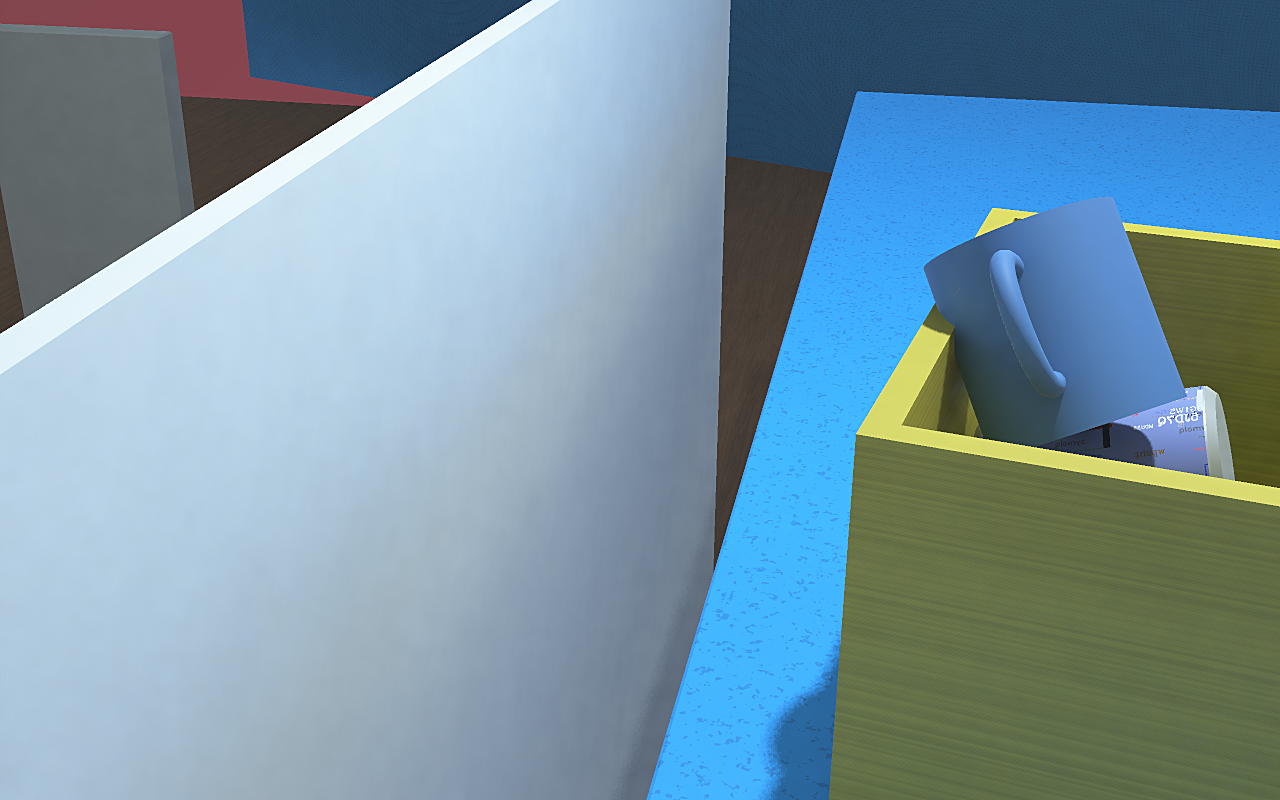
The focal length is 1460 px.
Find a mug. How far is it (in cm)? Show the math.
Position in the image: (1070, 321)
Endpoints: (1015, 221), (1089, 428)
Span in pixels = √((1089 - 1015)² + (428 - 221)²) = 220 px
Real span ≈ 9.0 cm
Depth = focal length × real span / span in pixels = 1460 × 9.0 / 220 = 59.7 cm
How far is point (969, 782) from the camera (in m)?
0.575
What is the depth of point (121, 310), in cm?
53.3
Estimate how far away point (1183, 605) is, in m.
0.512
